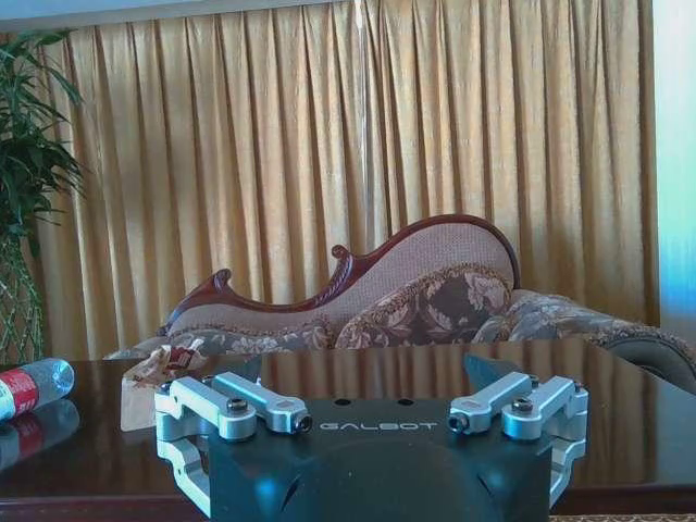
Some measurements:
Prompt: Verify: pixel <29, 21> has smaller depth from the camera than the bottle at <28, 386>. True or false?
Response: False

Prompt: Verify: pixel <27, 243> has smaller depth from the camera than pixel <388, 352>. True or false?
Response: False

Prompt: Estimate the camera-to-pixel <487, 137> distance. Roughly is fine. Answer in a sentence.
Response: Pixel <487, 137> is at a depth of 2.5 m.

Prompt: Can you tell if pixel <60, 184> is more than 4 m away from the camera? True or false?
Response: False

